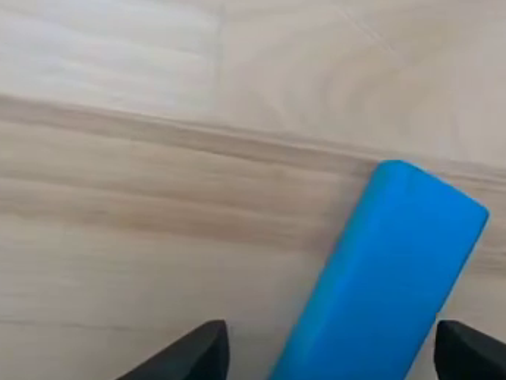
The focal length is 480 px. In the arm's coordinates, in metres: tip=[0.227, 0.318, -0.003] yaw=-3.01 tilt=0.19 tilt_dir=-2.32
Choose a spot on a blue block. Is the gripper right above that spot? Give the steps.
Blue block: at (361, 341)
Where the gripper would land: (343, 343)
Gap right in the picture ≈ 0.002 m
Gap up in the picture ≈ 0.004 m
Picture right, in the arm's axes = (cos(yaw), sin(yaw)) = (cos(-3.01), sin(-3.01)) = (-0.991, -0.131)
Picture up, in the arm's axes = (-sin(yaw), cos(yaw)) = (0.131, -0.991)
Move = gap right × picture right + gap up × picture up = 0.002 × (-0.991, -0.131) + 0.004 × (0.131, -0.991) = (-0.001, -0.004) m
Goal = tip + move = (0.227, 0.318) + (-0.001, -0.004) = (0.226, 0.314) m
Distance to move = √((-0.001)² + (-0.004)²) = 0.004 m
Lined up (within 0.02 m)? 0.004 < 0.02, so yes
